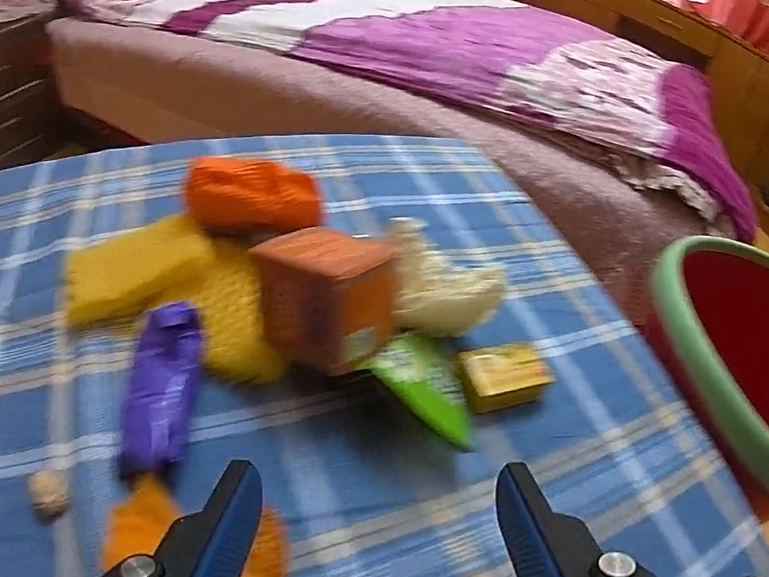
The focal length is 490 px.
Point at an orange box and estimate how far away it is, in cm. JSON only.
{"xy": [330, 286], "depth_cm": 18.0}
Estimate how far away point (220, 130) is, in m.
0.95
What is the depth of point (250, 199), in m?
0.24
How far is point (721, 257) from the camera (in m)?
0.36
